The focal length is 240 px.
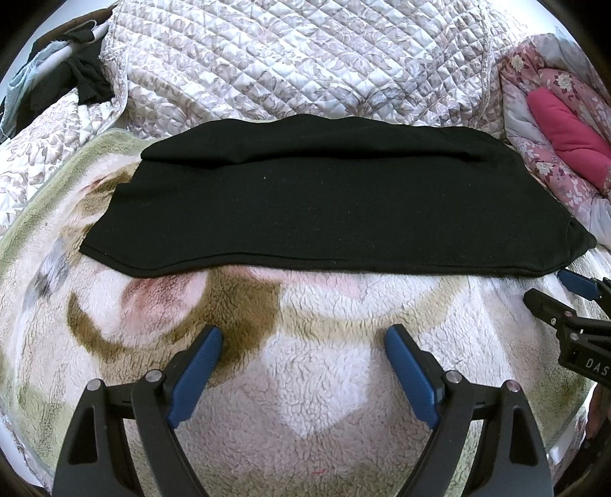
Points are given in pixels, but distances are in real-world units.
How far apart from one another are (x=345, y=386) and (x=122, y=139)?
48.3 cm

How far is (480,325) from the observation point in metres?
0.105

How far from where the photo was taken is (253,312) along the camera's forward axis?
0.395 feet

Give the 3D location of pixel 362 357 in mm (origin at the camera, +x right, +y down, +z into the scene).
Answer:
(29, 45, 103)

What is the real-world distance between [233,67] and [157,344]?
0.435 m

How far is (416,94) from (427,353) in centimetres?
46.9

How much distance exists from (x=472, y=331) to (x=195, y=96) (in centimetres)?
49.0

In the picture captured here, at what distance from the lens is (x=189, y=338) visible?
0.114m

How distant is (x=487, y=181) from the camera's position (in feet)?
0.672

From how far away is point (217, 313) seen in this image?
123 mm

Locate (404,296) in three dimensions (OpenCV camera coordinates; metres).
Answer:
(0.059, 0.019, 0.123)

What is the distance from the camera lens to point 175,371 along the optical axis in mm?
71

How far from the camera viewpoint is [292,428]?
82 millimetres

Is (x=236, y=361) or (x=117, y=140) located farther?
(x=117, y=140)

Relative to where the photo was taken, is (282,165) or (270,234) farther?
(282,165)

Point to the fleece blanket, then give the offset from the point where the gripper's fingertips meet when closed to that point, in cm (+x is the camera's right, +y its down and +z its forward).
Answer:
[313, 382], offset (0.6, 1.9, -3.5)

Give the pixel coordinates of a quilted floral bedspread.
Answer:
[305,57]

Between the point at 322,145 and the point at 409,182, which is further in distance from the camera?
the point at 322,145

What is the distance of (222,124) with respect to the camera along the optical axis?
11.11 inches
